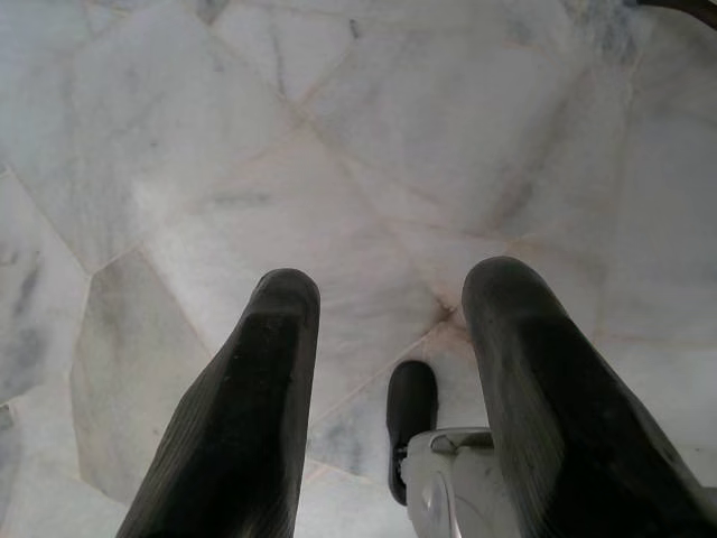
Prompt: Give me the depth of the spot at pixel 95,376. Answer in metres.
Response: about 0.687 m

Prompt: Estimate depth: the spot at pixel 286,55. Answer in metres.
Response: about 0.722 m

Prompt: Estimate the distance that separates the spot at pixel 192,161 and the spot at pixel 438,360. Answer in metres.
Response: about 0.483 m

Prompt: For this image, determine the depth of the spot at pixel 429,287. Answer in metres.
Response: about 0.673 m

